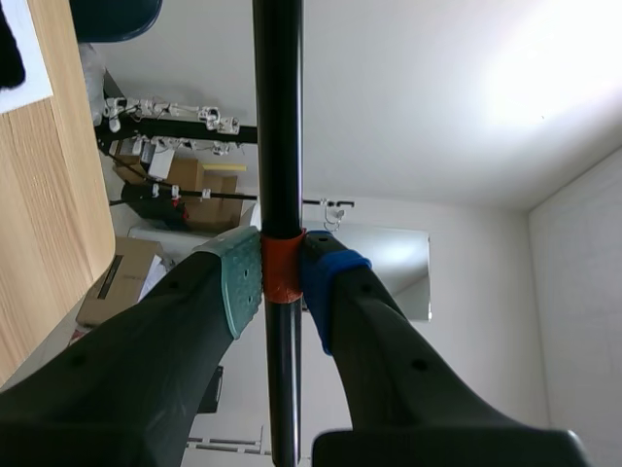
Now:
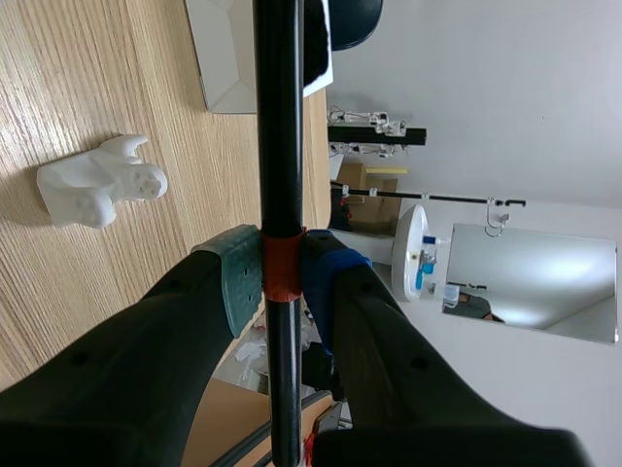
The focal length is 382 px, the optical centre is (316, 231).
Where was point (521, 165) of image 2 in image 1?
[351, 165]
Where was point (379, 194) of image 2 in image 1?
[212, 195]
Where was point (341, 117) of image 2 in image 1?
[166, 109]
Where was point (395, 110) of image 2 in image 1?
[225, 105]
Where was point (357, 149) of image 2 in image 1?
[189, 145]
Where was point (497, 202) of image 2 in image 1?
[329, 204]
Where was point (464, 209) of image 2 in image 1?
[303, 206]
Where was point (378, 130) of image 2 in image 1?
[209, 126]
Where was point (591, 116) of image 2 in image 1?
[405, 123]
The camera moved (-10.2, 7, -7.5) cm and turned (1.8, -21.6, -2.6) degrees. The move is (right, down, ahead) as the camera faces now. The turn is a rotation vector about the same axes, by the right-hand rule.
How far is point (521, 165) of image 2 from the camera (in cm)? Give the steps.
In image 1: (351, 165)
Lens distortion: small
Corrected for the turn = (351, 165) rotated by (-1.8, 21.6, 2.6) degrees = (512, 176)
Parallax in y = 176 − 165 = 11 px
Pixels from centre = 176 − 231 = -55 px
Depth = (focal length × move down − pixels from centre × move ahead) / parallax = (382 × 7 − (-55) × (-7.5)) / 11 = (2674 − 412.5) / 11 = 2261.5 / 11 = 205.6 cm
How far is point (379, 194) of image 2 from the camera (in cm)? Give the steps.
In image 1: (212, 195)
Lens distortion: small
Corrected for the turn = (212, 195) rotated by (-1.8, 21.6, 2.6) degrees = (360, 207)
Parallax in x = 360 − 379 = -19 px
Pixels from centre = 360 − 316 = 44 px
Depth = (focal length × move right − pixels from centre × move ahead) / parallax = (382 × (-10.2) − 44 × (-7.5)) / (-19) = (-3896.4 − (-330)) / (-19) = -3566.4 / (-19) = 187.7 cm
